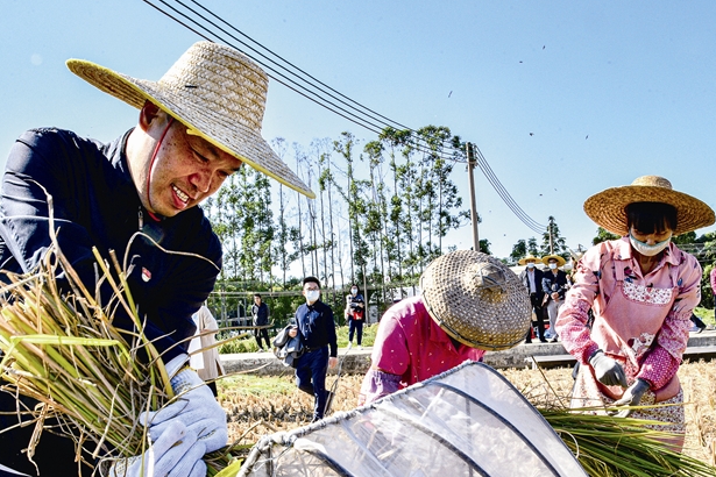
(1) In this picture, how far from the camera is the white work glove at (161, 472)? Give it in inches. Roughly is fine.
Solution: approximately 47 inches
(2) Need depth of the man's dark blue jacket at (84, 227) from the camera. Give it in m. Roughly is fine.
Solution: approximately 1.39 meters
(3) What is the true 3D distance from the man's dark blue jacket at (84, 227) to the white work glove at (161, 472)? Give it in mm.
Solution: approximately 457 millimeters
